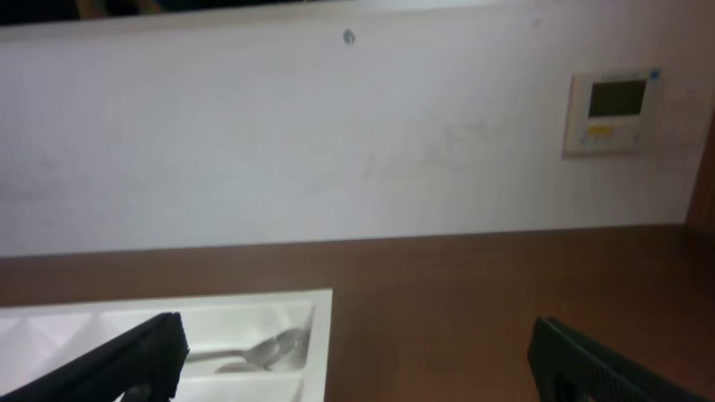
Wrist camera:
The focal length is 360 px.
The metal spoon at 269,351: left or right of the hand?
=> left
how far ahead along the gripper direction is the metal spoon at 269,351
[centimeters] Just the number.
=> 20.5
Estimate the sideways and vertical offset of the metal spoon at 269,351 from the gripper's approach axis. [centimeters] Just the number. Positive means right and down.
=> [-9.0, 22.9]
